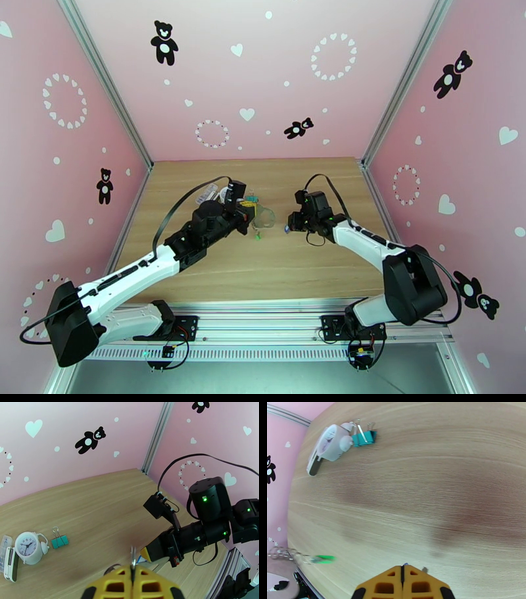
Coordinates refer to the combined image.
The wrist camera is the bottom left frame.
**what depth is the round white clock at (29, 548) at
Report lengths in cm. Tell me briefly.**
About 26.5 centimetres.

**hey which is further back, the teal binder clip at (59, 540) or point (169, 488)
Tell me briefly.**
Point (169, 488), it's more distant.

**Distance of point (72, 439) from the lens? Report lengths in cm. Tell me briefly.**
Close to 45.4 centimetres.

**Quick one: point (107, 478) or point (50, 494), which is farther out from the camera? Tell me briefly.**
Probably point (107, 478).

